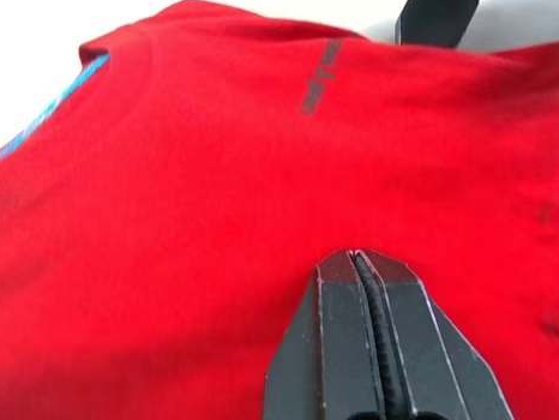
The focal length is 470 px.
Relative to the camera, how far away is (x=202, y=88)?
0.468 feet

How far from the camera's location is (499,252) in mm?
102

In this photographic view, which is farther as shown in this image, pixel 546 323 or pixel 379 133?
pixel 379 133

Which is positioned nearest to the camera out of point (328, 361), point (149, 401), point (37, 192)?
point (328, 361)

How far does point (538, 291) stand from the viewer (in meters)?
0.094

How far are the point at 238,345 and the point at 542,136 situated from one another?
96mm

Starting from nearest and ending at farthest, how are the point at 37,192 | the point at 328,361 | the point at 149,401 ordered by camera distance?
the point at 328,361, the point at 149,401, the point at 37,192

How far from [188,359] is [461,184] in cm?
7.6

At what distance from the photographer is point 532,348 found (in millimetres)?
85

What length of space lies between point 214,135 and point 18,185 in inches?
2.01

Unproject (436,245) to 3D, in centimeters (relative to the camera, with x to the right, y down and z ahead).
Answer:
(3.5, 0.8, 10.5)

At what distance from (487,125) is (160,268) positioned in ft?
0.312

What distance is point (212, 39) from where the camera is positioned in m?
0.168

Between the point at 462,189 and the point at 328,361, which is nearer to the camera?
the point at 328,361

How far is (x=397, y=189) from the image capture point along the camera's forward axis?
0.379ft

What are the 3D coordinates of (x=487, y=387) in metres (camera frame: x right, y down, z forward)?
(0.027, 0.023, 0.059)

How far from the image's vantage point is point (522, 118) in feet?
0.423

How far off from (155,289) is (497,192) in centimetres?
8.3

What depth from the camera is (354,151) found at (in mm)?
124

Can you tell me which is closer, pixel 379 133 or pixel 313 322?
pixel 313 322

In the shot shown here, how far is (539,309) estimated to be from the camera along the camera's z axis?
9.1cm

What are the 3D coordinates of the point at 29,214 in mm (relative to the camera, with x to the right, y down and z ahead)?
(-60, 1, 116)

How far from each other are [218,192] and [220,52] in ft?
0.218
